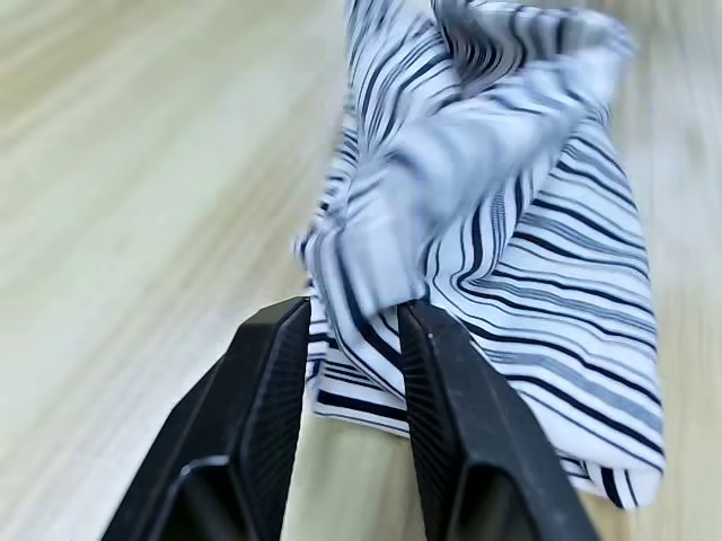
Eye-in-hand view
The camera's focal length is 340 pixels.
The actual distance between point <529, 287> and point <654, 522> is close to 8.6cm.
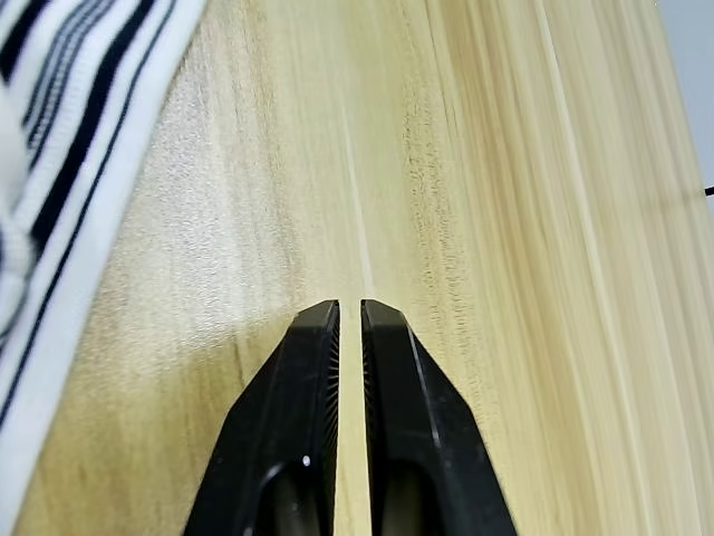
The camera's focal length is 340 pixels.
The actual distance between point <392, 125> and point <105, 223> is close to 12.1cm.
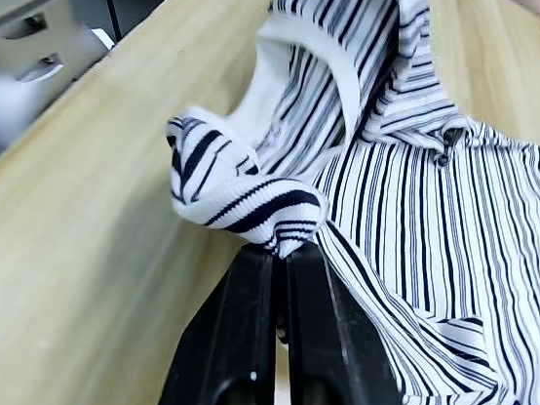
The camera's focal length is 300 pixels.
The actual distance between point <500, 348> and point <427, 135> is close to 15.8cm.
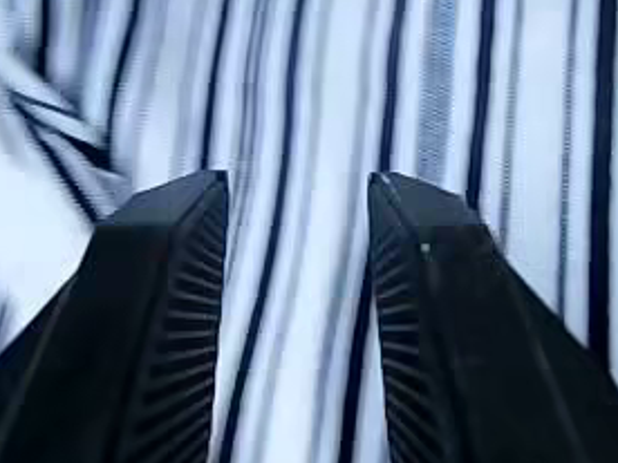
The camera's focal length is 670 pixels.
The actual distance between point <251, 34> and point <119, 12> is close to 3.4cm.
